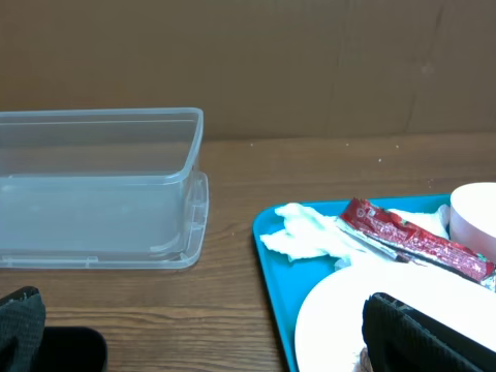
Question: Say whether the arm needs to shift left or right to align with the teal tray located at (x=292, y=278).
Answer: right

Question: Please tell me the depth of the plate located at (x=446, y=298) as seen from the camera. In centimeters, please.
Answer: 26.9 centimetres

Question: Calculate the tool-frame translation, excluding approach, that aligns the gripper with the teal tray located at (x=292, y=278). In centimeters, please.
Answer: 8.1 centimetres to the right; 14.3 centimetres down

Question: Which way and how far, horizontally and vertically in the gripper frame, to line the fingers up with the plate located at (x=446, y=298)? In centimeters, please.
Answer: 19.5 centimetres to the right; 12.7 centimetres down

